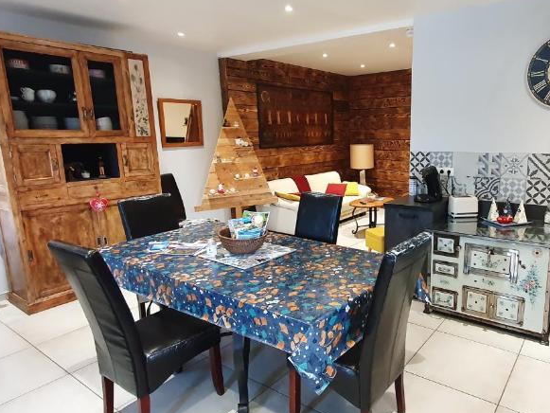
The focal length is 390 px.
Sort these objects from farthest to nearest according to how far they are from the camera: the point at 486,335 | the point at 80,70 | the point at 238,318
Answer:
the point at 80,70 > the point at 486,335 > the point at 238,318

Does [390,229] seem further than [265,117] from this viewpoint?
No

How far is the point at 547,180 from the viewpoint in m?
2.62

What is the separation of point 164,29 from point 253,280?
3.20 meters

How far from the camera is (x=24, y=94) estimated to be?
143 inches

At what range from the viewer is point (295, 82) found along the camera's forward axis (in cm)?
603

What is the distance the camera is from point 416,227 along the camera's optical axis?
9.45 ft

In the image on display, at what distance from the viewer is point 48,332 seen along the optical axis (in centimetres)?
325

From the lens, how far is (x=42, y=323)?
3.42 meters

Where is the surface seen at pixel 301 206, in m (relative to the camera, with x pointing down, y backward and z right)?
(0.00, -2.77, 0.21)

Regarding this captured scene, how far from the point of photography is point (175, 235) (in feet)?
9.08

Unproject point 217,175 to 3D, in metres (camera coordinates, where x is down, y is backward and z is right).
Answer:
(-0.39, -5.20, -0.67)

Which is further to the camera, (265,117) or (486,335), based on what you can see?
(265,117)

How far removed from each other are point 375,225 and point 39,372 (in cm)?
399

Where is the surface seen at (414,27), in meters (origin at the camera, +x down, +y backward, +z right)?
(-1.56, -3.20, 1.22)

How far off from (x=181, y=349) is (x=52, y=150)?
2.43m

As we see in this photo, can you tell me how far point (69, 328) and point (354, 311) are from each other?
256 cm

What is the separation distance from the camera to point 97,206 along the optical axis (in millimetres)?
3803

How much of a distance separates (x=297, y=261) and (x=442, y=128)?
6.42 feet

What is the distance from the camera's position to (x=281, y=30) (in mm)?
3970

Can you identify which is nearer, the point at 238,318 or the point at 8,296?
the point at 238,318

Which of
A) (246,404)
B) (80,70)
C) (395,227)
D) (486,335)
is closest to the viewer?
(246,404)

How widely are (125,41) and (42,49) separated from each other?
1036 millimetres
